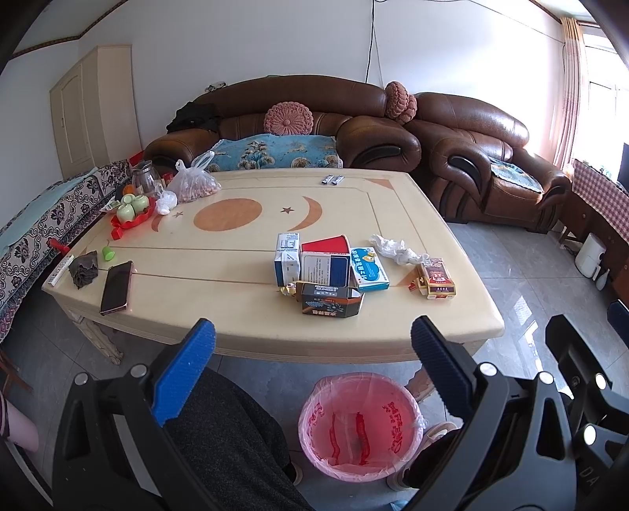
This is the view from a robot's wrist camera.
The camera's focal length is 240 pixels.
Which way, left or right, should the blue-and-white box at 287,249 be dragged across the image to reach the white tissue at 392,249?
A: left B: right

B

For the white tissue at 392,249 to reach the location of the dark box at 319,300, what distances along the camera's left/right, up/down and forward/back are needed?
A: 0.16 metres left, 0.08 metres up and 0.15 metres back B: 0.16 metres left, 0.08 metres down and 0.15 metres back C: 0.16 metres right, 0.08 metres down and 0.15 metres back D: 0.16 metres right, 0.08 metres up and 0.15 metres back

B

